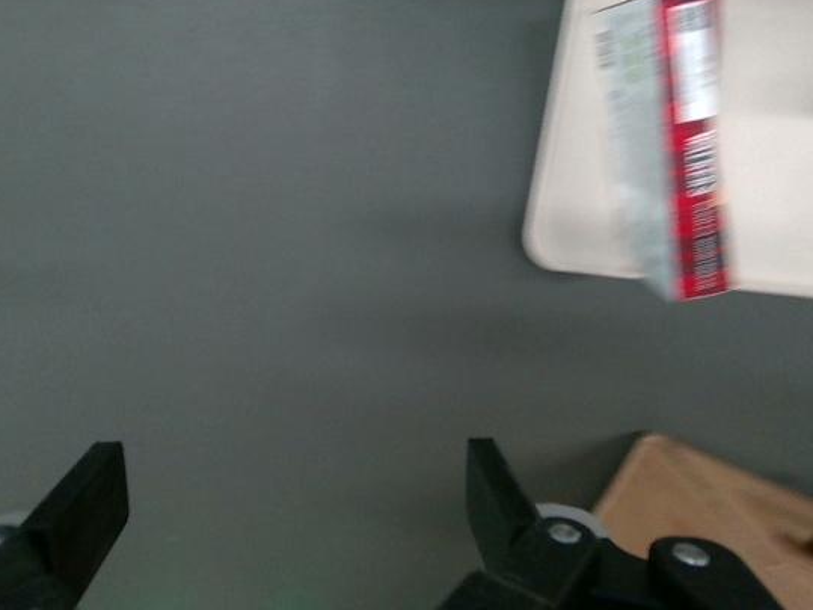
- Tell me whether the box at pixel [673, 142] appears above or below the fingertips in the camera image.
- The box at pixel [673, 142] appears above the fingertips in the camera image.
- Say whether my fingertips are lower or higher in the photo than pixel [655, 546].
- In the photo, the fingertips appear higher than pixel [655, 546].
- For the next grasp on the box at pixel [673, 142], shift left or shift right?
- I'm going with right.
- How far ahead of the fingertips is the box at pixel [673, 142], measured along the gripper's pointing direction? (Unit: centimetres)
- Approximately 23.6 centimetres.
